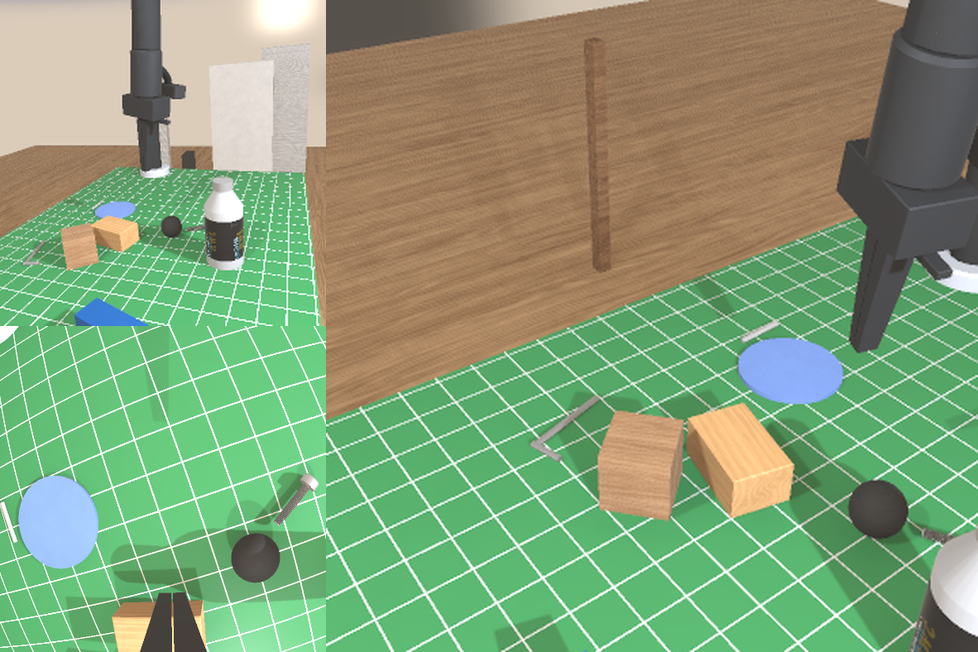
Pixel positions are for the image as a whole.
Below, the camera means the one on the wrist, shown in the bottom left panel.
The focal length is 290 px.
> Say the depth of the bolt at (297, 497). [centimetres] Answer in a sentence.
In camera coordinates, the bolt at (297, 497) has a depth of 22.2 centimetres.
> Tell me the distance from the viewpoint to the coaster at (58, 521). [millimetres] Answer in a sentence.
The coaster at (58, 521) lies at roughly 268 millimetres from the camera.
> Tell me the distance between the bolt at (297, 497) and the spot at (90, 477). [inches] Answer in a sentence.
In the real scene, the bolt at (297, 497) and the spot at (90, 477) are separated by 7.2 inches, point to point.
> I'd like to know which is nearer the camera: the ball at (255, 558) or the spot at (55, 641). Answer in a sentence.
In the depth comparison of the ball at (255, 558) and the spot at (55, 641), the closer one is the ball at (255, 558).
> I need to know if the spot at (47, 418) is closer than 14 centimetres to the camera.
no
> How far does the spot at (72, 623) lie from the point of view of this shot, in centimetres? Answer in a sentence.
The camera sees the spot at (72, 623) at a depth of 27.1 centimetres.
